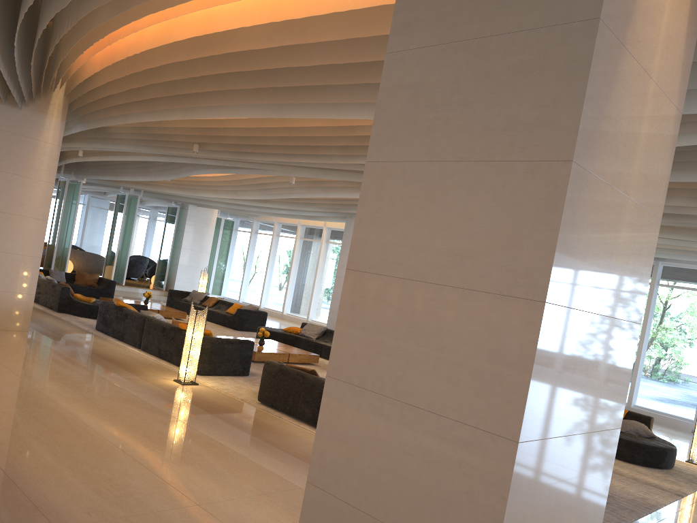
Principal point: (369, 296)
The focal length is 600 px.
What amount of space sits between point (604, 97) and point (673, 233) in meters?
8.38

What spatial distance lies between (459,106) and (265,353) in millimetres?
8706

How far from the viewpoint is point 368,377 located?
326cm

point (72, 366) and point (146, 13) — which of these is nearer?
point (146, 13)

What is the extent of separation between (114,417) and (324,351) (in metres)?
7.35

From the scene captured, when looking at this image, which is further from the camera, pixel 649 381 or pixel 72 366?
pixel 649 381

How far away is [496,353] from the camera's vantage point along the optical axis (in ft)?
9.06

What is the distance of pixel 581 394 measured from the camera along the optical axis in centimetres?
307

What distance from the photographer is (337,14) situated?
522 centimetres

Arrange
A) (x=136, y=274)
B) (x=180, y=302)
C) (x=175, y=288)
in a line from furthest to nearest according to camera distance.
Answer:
1. (x=136, y=274)
2. (x=175, y=288)
3. (x=180, y=302)

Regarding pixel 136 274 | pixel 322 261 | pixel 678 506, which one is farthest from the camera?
pixel 136 274

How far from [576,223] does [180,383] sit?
22.1 ft

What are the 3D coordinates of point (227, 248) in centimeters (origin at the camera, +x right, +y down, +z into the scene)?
(-575, -192, 2437)

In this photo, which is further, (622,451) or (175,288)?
(175,288)

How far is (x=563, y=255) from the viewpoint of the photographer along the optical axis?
2.69 metres

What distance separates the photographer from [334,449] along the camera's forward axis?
11.1 feet

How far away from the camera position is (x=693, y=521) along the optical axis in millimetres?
6315

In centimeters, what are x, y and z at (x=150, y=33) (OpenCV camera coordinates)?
(-242, -290, 667)

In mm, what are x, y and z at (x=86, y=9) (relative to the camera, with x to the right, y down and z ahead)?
(-2582, -2609, 5501)

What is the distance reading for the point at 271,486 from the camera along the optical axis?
5.06 m

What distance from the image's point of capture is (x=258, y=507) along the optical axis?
15.0 feet

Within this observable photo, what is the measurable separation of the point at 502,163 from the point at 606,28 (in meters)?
0.72

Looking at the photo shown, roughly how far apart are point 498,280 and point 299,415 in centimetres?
501
